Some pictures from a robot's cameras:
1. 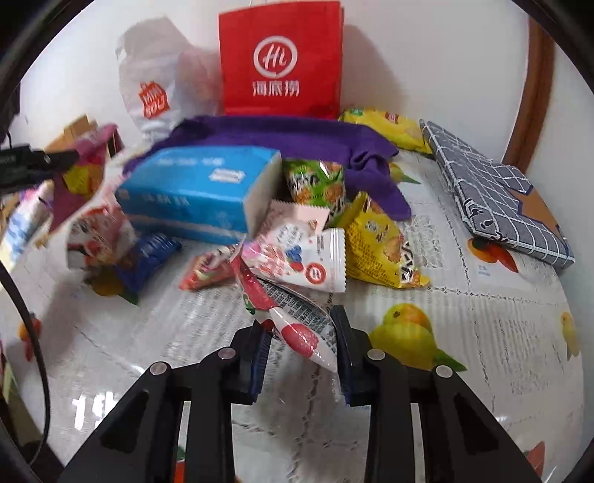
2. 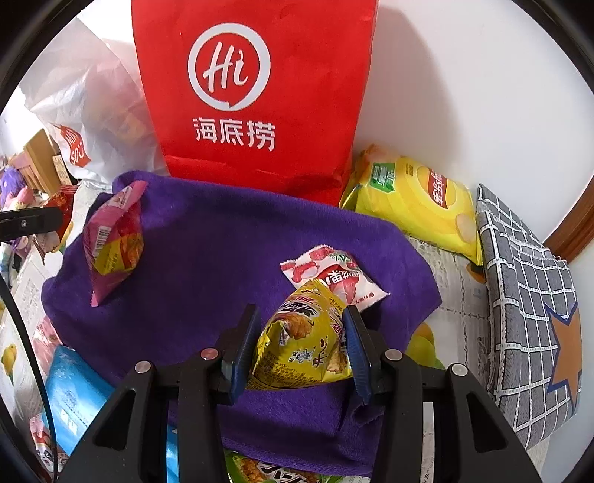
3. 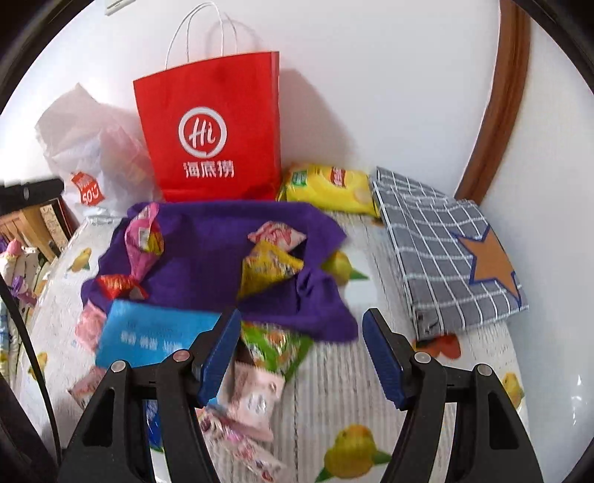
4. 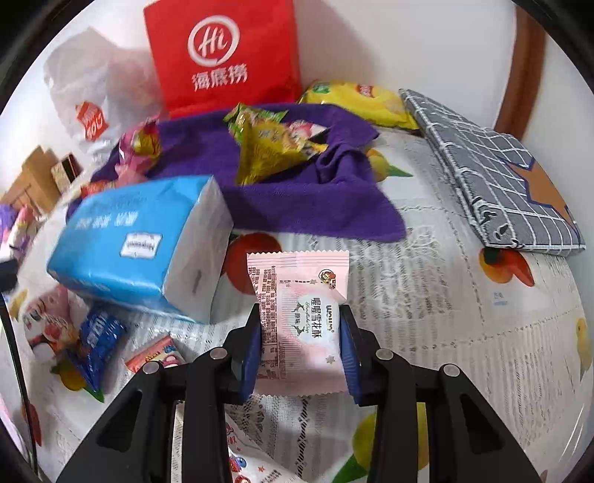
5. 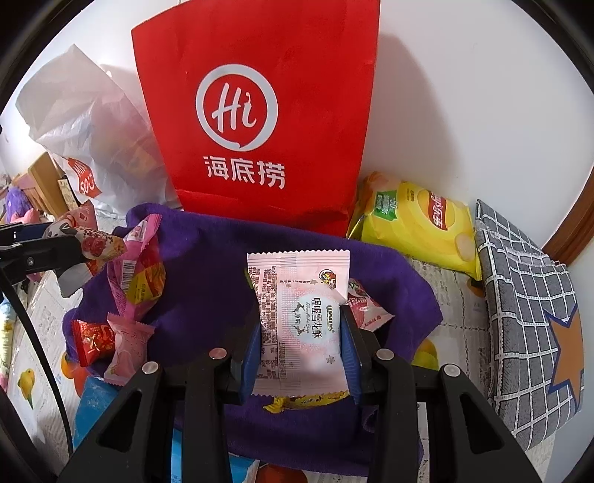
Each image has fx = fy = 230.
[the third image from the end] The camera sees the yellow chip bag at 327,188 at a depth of 39 cm.
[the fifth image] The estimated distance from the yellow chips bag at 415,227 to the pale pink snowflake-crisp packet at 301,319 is 20 cm.
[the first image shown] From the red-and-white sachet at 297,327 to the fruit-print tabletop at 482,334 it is 16 cm.
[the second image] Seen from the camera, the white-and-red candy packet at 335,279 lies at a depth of 17 cm.
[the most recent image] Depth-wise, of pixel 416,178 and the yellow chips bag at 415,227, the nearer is the yellow chips bag at 415,227.
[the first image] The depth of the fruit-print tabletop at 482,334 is 13 cm.
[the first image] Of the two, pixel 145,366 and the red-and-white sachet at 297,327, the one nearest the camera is the red-and-white sachet at 297,327.
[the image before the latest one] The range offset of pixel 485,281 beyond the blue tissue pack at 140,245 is 4 cm.
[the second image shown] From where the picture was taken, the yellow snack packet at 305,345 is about 9 cm away.
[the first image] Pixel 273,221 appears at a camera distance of 18 cm.
